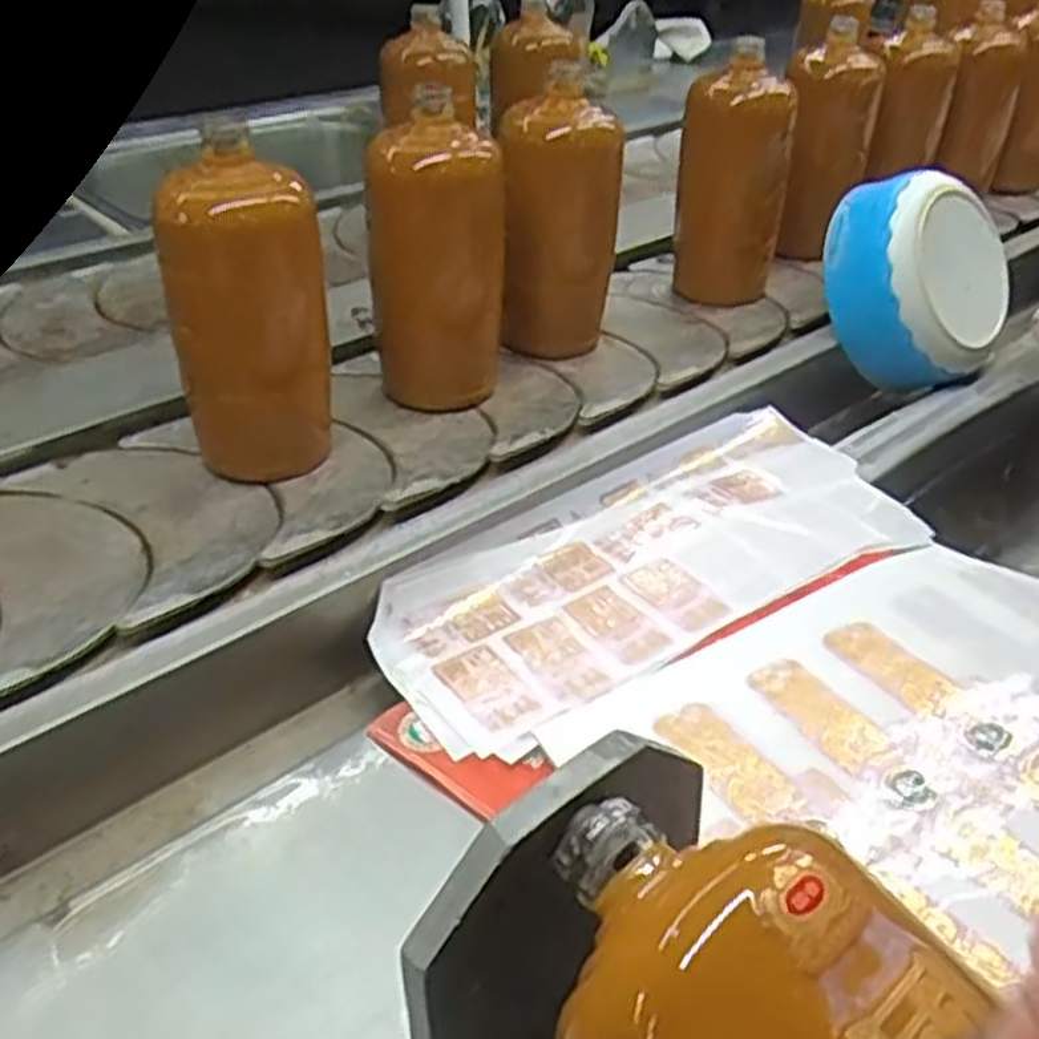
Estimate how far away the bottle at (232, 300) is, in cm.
55.5
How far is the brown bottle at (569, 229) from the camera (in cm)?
68.8
